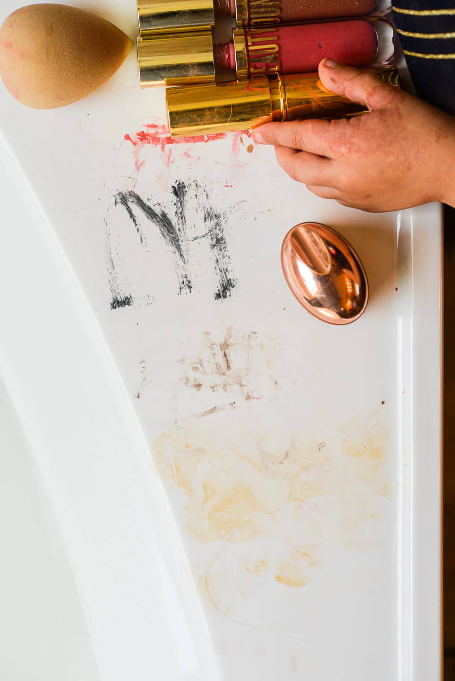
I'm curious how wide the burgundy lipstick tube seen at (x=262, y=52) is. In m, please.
around 0.018 metres
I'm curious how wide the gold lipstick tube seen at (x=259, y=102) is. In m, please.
around 0.019 metres
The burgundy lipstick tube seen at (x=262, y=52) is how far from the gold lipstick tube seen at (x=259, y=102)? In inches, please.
around 0.9 inches
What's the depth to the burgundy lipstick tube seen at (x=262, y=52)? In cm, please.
around 29.9 centimetres
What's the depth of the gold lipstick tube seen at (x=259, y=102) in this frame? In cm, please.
around 29.9 centimetres
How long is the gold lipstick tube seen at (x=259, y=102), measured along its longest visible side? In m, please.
around 0.099 metres
